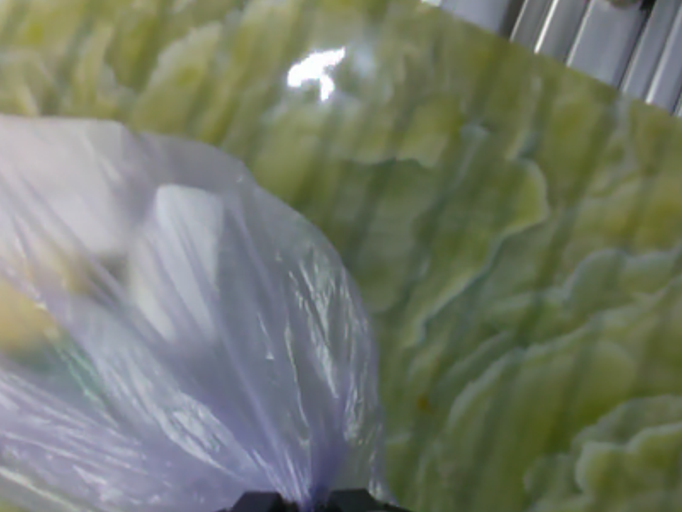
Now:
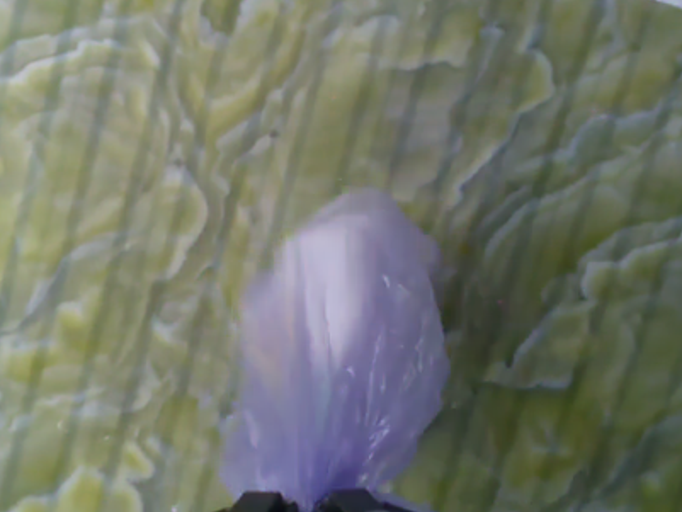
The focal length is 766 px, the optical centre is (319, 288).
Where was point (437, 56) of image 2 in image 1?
[405, 152]
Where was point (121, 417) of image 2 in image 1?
out of view
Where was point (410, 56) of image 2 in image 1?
[371, 148]
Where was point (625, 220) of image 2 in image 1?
[631, 387]
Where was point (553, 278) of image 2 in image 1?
[537, 455]
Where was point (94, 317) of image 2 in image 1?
out of view
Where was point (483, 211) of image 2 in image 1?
[450, 356]
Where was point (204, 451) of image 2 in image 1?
out of view
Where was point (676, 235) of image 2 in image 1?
out of view
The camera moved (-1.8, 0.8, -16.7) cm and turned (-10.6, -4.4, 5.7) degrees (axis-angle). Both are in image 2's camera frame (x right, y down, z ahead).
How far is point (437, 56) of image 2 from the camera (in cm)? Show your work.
Match in image 1: (405, 152)
Lens distortion: small
With the camera's turn undone = (405, 152) rotated by (10.6, 4.4, -5.7) degrees = (449, -15)
Shift in y = -15 - 56 = -71 px
Pixels from centre = -15 - 288 = -303 px
Depth = (focal length · move down - pixels from centre · move ahead) / shift = (766 · 0.8 - (-303) · (-16.7)) / (-71) = (612.8 - 5060.1) / (-71) = -4447.3 / (-71) = 62.6 cm
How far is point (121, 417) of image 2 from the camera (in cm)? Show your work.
Match in image 1: out of view, so can't triangulate
Estimated depth ≈ 64.9 cm
